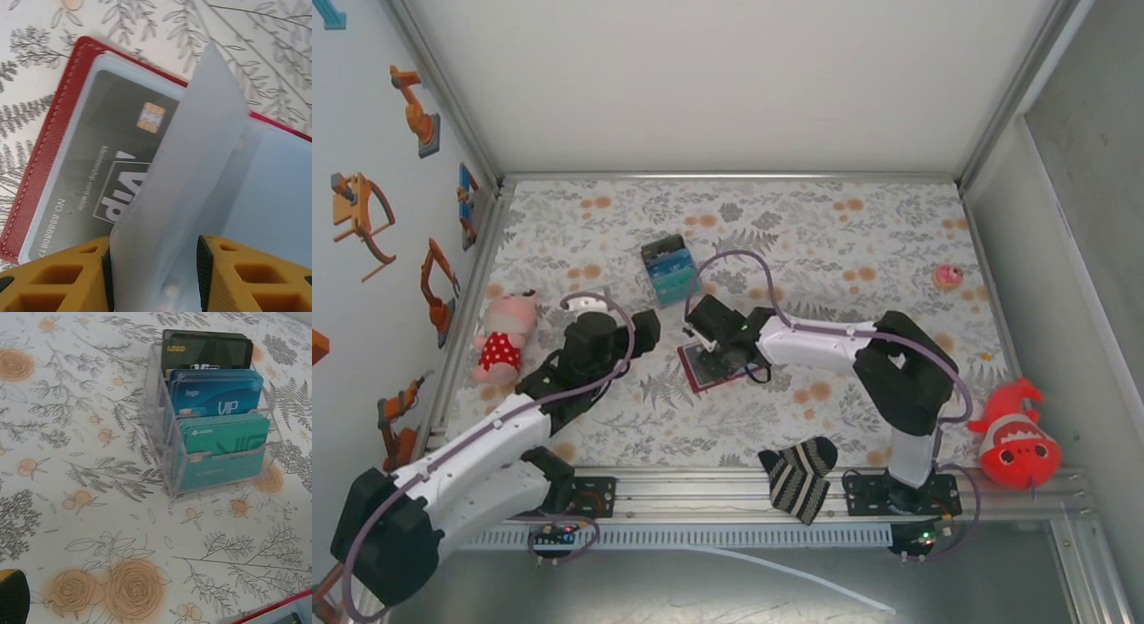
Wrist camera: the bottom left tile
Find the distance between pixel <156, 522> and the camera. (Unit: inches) Around 9.7 in.
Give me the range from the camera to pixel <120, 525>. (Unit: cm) I'd say 23.6 cm.
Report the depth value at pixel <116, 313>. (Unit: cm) Close to 36.0 cm.
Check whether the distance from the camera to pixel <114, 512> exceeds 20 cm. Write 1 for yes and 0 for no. 1
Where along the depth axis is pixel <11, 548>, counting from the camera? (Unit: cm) Around 20.6 cm.
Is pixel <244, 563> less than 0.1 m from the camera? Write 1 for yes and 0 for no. 0
